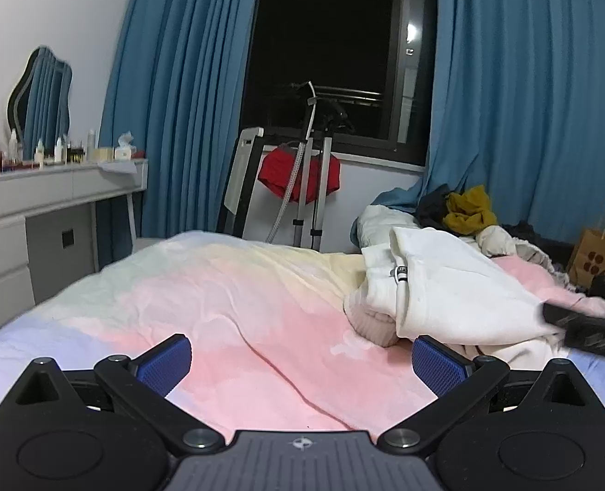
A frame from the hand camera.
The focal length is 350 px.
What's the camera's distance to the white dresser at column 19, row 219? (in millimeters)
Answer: Around 946 mm.
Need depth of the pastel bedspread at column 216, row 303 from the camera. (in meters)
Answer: Around 0.495 m.
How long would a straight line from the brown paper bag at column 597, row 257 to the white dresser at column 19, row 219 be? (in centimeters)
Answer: Around 261.9 cm.
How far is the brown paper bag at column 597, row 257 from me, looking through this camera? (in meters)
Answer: Around 1.304 m.
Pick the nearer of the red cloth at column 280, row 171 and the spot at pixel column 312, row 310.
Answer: The spot at pixel column 312, row 310.
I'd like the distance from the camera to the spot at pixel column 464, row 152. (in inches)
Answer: Around 63.5 in.
